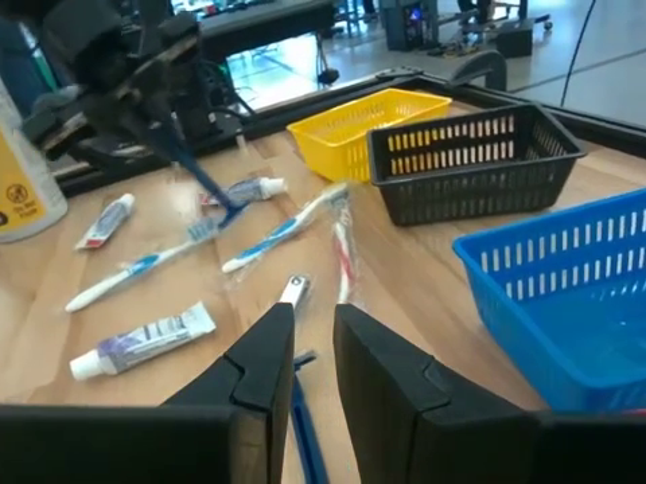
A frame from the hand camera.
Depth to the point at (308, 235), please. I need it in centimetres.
I'd estimate 41 centimetres.
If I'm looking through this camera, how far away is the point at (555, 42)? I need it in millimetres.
It's about 4152 millimetres away.
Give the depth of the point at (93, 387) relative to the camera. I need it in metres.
The depth is 0.29 metres.
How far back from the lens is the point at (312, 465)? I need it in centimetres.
It's 21 centimetres away.
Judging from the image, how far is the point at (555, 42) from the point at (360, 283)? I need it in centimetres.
Straight line: 471 centimetres.
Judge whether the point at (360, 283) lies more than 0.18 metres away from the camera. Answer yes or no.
Yes
